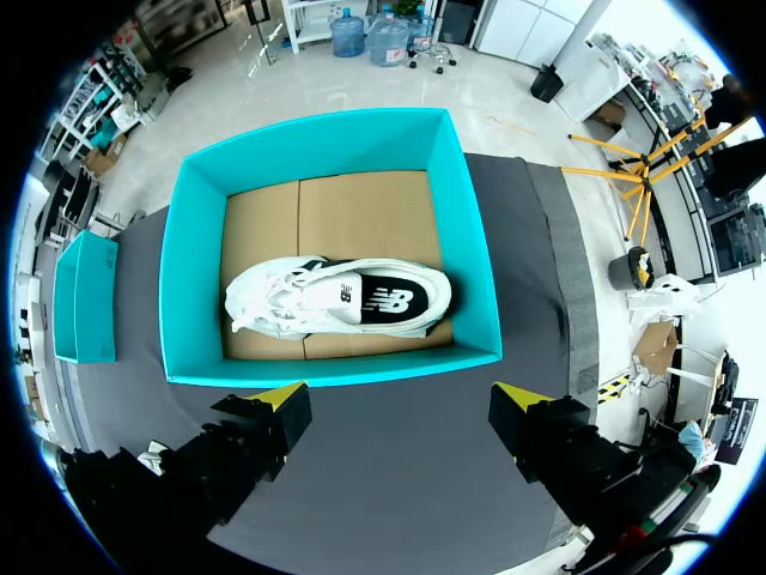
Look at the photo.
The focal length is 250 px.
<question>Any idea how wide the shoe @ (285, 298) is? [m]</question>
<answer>0.075 metres</answer>
